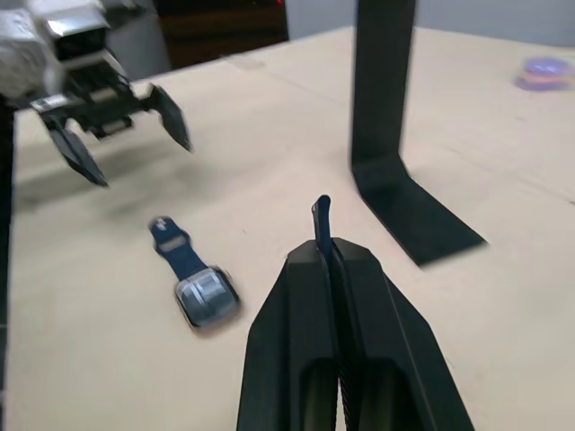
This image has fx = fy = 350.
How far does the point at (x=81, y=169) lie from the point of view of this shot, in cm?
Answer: 27.3 cm.
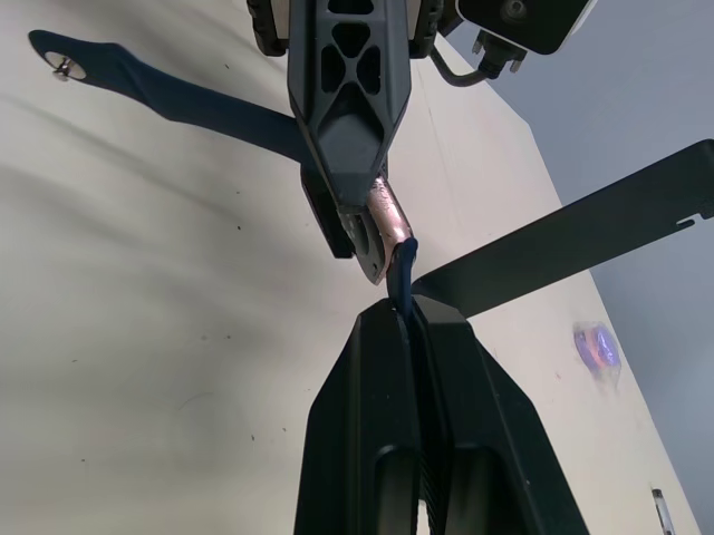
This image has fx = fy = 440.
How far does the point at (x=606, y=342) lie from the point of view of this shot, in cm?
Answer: 49.6 cm.
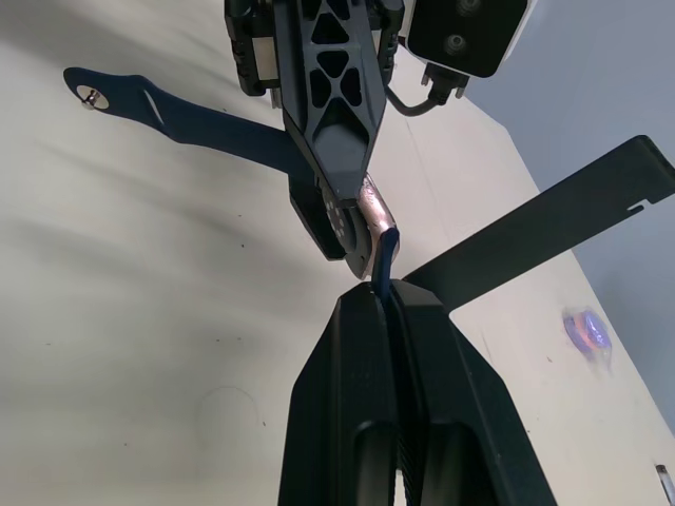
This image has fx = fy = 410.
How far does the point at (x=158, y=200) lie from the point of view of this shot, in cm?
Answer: 21.0 cm.
